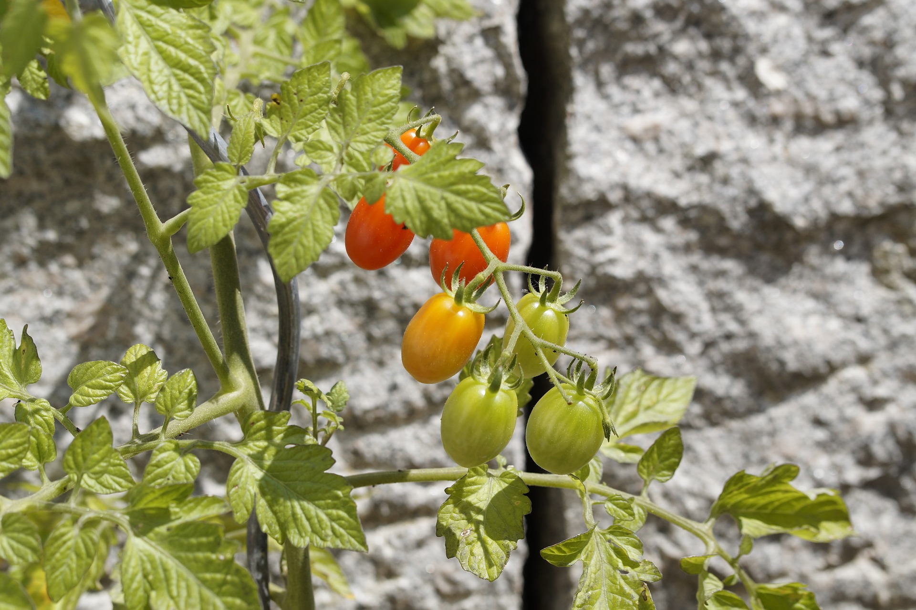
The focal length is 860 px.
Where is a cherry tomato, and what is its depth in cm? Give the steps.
Position in the image: (440, 339)
Edge pixels: (413, 377), (463, 306)
Size in pixels = sqrt((463 - 413)**2 + (377 - 306)**2) = 87 px
Actual size ~ 3.3 cm
Distance from the camera = focal length * actual size / size in pixels = 860 * 3.3 / 87 = 32.6 cm
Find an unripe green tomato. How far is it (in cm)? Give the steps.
Position in the image: (477, 422)
Edge pixels: (460, 465), (488, 383)
Size in pixels = sqrt((488 - 460)**2 + (465 - 383)**2) = 87 px
Actual size ~ 3.1 cm
Distance from the camera = focal length * actual size / size in pixels = 860 * 3.1 / 87 = 30.6 cm
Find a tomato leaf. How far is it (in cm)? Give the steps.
Position in the image: (781, 508)
Edge pixels: (719, 495), (851, 526)
Size in pixels = sqrt((851 - 719)**2 + (526 - 495)**2) = 136 px
Actual size ~ 6.1 cm
Distance from the camera = focal length * actual size / size in pixels = 860 * 6.1 / 136 = 38.6 cm
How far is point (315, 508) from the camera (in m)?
0.294
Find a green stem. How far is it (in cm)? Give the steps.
Position in the image: (161, 238)
Edge pixels: (95, 95), (227, 381)
Size in pixels = sqrt((227 - 95)**2 + (381 - 95)**2) = 315 px
Actual size ~ 10.8 cm
Distance from the camera = focal length * actual size / size in pixels = 860 * 10.8 / 315 = 29.5 cm
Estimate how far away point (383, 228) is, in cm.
33.3
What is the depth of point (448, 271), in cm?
34.1
